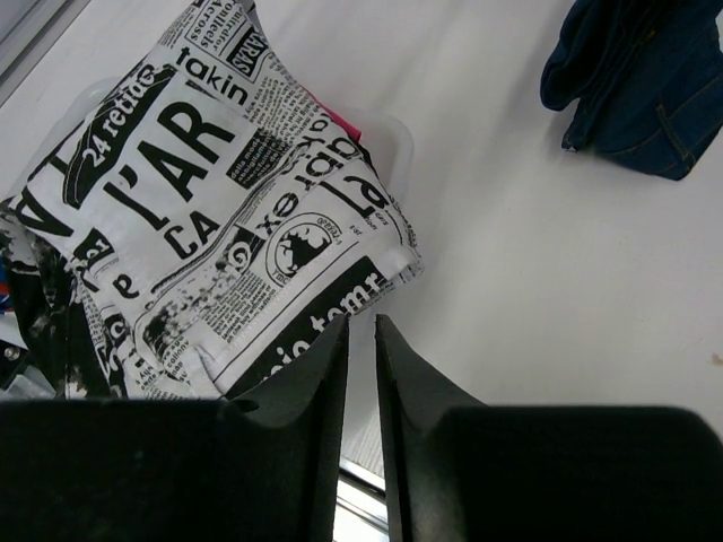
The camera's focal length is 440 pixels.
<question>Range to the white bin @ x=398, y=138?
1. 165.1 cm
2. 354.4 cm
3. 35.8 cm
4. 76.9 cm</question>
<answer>3</answer>
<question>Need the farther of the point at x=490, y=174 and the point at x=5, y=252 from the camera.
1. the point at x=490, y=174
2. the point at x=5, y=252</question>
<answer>1</answer>
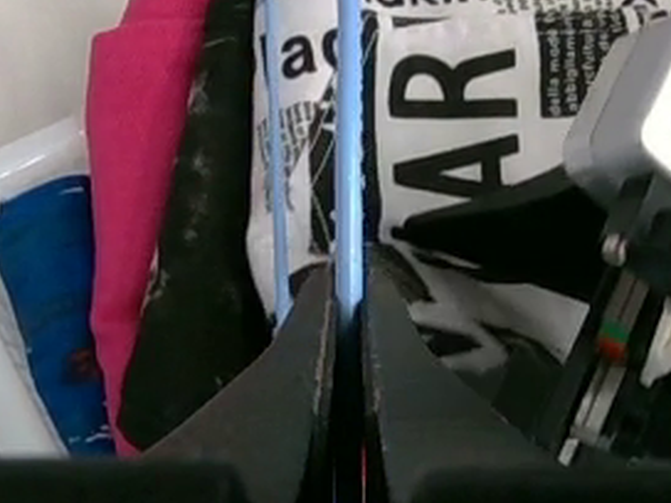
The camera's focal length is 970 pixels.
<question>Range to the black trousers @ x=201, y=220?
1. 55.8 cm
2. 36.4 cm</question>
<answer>2</answer>
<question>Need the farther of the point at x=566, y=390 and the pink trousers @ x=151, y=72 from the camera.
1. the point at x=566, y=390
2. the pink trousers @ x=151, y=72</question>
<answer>2</answer>
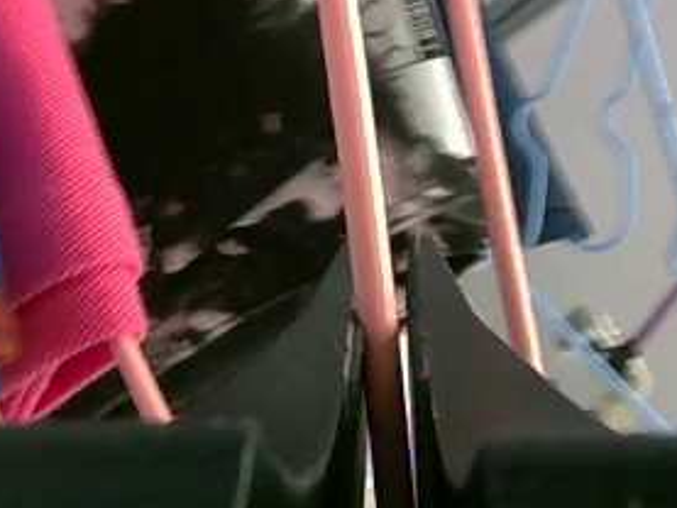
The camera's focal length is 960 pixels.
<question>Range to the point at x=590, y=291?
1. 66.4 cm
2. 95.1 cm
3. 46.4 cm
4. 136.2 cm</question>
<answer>2</answer>
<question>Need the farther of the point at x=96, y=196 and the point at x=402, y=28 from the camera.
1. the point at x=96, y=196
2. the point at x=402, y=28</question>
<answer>2</answer>
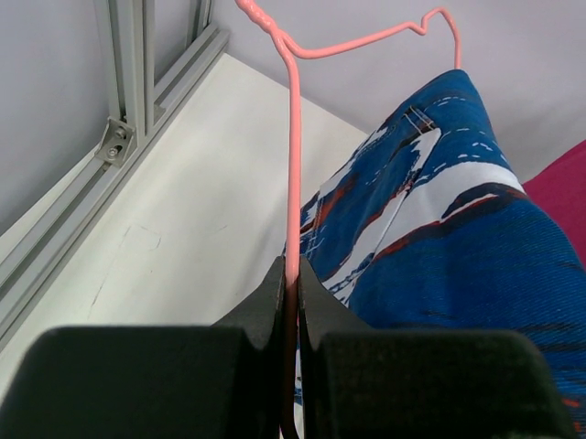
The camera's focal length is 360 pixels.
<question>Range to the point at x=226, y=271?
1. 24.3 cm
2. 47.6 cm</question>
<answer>2</answer>
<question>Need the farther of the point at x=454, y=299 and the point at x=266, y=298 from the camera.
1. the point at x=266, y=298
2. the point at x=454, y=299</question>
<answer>2</answer>
